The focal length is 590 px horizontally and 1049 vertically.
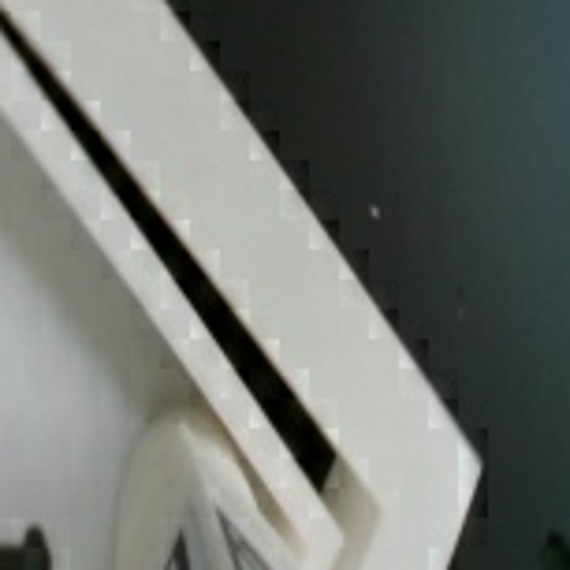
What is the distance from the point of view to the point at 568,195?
0.611ft

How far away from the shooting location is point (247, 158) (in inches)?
4.96

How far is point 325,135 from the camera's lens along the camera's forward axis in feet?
0.530

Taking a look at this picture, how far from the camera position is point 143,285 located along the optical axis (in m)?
0.118

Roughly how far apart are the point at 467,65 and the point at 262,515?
0.098 m

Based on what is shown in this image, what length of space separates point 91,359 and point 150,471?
2.5cm

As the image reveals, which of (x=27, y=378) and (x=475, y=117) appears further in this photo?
(x=475, y=117)

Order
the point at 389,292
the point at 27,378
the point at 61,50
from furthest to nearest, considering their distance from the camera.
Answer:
the point at 389,292 → the point at 27,378 → the point at 61,50

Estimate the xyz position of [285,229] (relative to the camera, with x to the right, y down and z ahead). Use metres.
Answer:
(0.000, -0.007, 0.129)

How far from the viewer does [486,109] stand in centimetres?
17.6

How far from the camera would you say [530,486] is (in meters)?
0.187

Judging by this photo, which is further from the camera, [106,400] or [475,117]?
[475,117]

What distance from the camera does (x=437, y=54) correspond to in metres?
0.171

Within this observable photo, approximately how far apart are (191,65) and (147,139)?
1.3 cm

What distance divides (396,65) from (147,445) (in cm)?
9.0

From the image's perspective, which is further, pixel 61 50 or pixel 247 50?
pixel 247 50

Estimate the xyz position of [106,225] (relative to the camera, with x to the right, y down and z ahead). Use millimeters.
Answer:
(-35, -7, 115)

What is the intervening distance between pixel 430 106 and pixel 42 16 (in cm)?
10.6

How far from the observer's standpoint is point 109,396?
14.2cm

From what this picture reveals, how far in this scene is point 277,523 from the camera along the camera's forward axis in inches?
5.28

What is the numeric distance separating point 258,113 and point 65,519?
0.247ft

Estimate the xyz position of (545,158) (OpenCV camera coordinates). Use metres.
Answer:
(0.079, -0.022, 0.183)

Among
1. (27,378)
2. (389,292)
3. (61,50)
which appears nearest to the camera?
(61,50)
